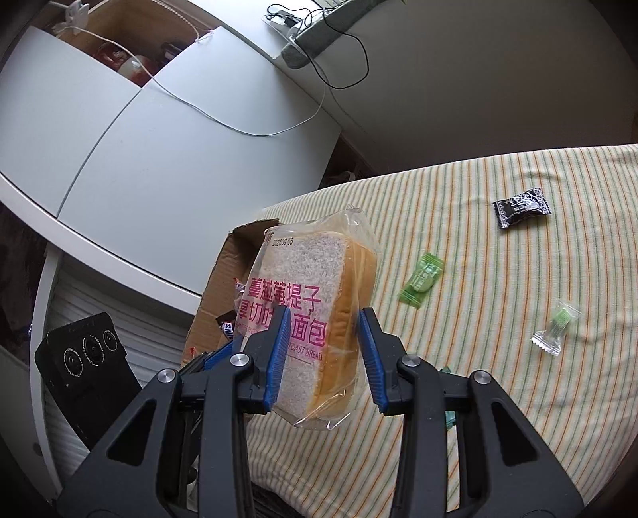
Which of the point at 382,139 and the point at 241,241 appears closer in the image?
the point at 241,241

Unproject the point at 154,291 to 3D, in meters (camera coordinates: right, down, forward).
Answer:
(-0.306, 0.073, 0.376)

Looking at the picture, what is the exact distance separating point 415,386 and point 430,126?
2.287 feet

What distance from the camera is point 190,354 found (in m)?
0.35

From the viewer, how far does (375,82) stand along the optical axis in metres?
0.51

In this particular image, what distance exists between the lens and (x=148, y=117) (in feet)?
1.16

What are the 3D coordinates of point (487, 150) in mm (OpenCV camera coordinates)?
(480, -293, 543)

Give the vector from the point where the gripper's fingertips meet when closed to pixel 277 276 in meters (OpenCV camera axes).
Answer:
(-0.024, -0.023, 0.003)

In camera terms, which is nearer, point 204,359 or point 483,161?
point 204,359

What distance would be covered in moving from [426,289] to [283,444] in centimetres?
22.9

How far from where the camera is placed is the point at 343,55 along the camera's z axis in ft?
1.53

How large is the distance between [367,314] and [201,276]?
43.4cm

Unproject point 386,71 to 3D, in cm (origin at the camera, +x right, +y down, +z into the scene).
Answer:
(16.3, -44.0, 46.8)

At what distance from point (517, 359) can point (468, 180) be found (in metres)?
0.17

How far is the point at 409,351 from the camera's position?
0.18 metres

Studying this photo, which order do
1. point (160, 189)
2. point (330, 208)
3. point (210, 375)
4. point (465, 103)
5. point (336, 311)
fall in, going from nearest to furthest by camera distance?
point (210, 375) < point (336, 311) < point (330, 208) < point (160, 189) < point (465, 103)

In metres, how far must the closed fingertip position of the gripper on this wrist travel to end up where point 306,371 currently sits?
0.03

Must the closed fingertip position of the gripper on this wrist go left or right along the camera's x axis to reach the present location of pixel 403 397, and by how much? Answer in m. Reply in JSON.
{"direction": "right", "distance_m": 0.024}

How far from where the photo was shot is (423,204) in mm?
238

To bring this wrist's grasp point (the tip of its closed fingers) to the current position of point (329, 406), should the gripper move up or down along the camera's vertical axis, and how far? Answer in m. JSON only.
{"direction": "down", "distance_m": 0.040}

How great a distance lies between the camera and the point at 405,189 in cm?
26.4

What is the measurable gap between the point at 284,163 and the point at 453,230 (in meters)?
0.49

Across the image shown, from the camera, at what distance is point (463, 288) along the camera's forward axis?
17.4 centimetres

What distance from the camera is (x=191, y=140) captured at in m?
0.43

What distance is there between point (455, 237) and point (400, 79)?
502 millimetres

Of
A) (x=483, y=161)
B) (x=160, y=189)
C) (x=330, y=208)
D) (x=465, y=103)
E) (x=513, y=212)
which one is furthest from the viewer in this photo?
(x=465, y=103)

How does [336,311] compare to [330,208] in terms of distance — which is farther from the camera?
[330,208]
